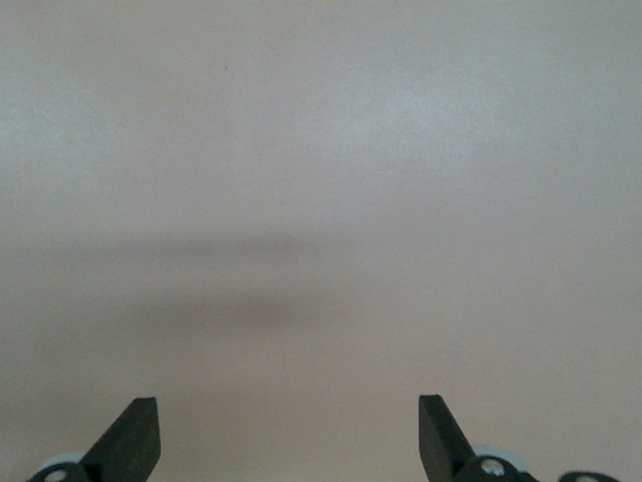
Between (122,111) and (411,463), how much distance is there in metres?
0.630

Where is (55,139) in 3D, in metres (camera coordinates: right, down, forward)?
(-0.351, -0.133, 0.577)

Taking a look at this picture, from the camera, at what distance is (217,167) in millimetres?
576

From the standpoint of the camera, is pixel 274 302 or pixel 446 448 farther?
pixel 274 302

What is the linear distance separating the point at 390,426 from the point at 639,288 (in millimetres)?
385

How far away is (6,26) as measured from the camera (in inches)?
21.88

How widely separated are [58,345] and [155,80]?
1.298ft

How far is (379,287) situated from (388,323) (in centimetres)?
5.3

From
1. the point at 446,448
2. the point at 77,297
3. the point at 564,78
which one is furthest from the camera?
the point at 77,297

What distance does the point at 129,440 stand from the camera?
0.416 ft

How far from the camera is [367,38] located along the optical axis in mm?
544

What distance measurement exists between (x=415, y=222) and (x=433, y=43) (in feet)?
0.729

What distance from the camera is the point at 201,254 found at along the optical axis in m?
0.596

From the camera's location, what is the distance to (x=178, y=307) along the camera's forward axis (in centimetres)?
60.9

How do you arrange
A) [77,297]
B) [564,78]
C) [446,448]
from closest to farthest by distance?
1. [446,448]
2. [564,78]
3. [77,297]

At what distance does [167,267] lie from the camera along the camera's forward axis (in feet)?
1.971

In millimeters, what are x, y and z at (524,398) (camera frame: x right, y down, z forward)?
(285, 220, 616)

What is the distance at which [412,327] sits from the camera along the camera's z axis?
60.4cm

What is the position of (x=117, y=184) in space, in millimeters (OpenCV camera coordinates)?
(-271, -75, 584)

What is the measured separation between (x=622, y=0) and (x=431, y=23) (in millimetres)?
227

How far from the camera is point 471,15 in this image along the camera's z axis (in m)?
0.536

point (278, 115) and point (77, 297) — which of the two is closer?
point (278, 115)

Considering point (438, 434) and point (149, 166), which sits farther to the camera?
point (149, 166)
